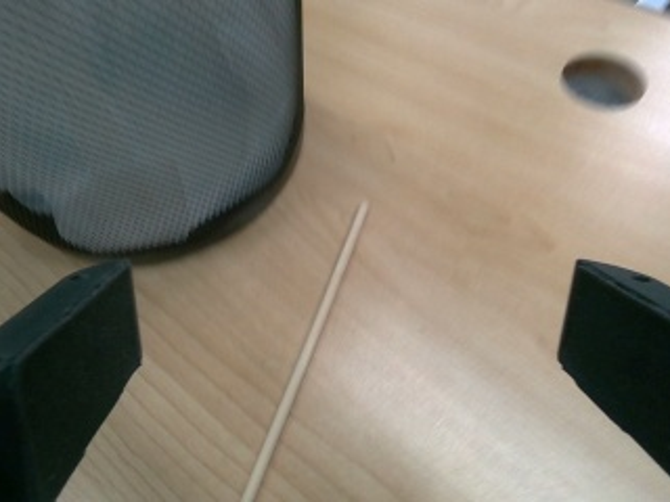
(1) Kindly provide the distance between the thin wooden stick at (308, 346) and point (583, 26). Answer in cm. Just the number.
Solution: 30
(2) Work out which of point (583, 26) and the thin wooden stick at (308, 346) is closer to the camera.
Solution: thin wooden stick at (308, 346)
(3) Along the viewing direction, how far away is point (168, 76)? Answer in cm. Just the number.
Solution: 16
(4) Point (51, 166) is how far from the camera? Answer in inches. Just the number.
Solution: 7
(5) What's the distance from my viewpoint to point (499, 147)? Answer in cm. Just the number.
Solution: 28
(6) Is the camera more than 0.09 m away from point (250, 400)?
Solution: yes
